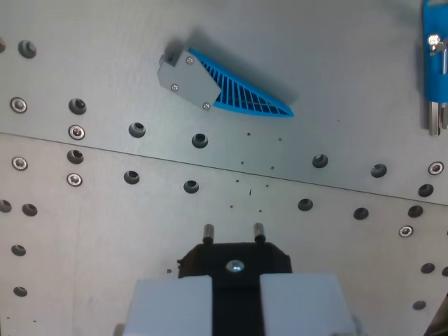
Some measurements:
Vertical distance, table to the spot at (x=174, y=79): 41 mm
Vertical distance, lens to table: 438 mm
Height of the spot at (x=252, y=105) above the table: 28 mm
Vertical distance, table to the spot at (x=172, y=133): 0 mm
